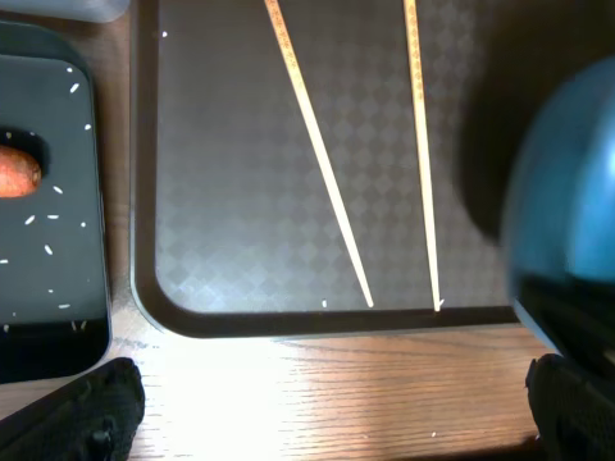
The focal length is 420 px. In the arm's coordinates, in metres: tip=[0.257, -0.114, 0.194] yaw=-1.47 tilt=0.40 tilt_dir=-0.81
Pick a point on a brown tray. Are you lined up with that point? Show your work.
Brown tray: at (240, 261)
Where the gripper would land: (236, 220)
Gap right in the picture: about 0.001 m
Gap up in the picture: about -0.029 m
Picture right, in the arm's axes = (cos(yaw), sin(yaw)) = (cos(-1.47), sin(-1.47)) = (0.101, -0.995)
Picture up, in the arm's axes = (-sin(yaw), cos(yaw)) = (0.995, 0.101)
Move = gap right * picture right + gap up * picture up = 0.001 * (0.101, -0.995) + (-0.029) * (0.995, 0.101) = (-0.029, -0.004) m
Target = tip + move = (0.257, -0.114) + (-0.029, -0.004) = (0.228, -0.118) m
Distance to move = sqrt((-0.029)^2 + (-0.004)^2) = 0.029 m
Lined up (within 0.02 m)? 0.029 >= 0.02, so no
